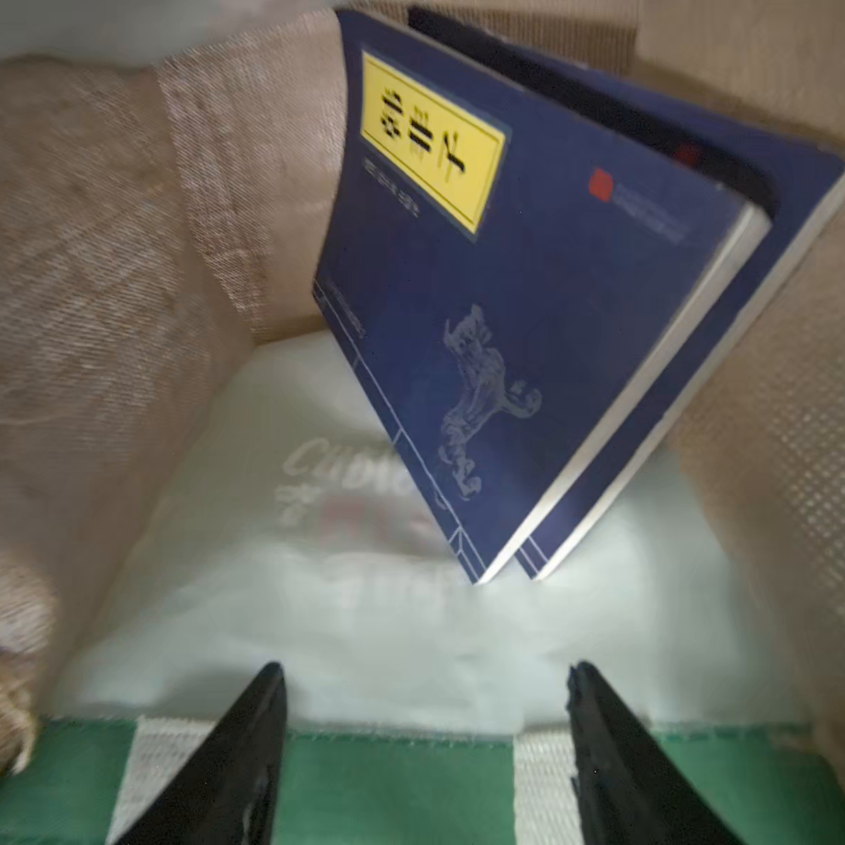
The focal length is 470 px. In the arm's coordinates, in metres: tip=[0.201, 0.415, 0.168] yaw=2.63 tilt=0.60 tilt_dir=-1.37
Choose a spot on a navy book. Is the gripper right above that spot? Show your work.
Navy book: pixel (533, 253)
Spot straight below the gripper: (519, 570)
Offset right in the picture ≈ 0.009 m
Offset up in the picture ≈ 0.093 m
Picture right, in the arm's axes = (cos(yaw), sin(yaw)) = (cos(2.63), sin(2.63)) = (-0.872, 0.490)
Picture up, in the arm's axes = (-sin(yaw), cos(yaw)) = (-0.490, -0.872)
Move = offset right · picture right + offset up · picture up = 0.009 · (-0.872, 0.490) + 0.093 · (-0.490, -0.872) = (-0.053, -0.077) m
New position = tip + move = (0.201, 0.415) + (-0.053, -0.077) = (0.148, 0.338) m
Distance to move = √((-0.053)² + (-0.077)²) = 0.093 m
Lined up (within 0.02 m)? 0.093 ≥ 0.02, so no
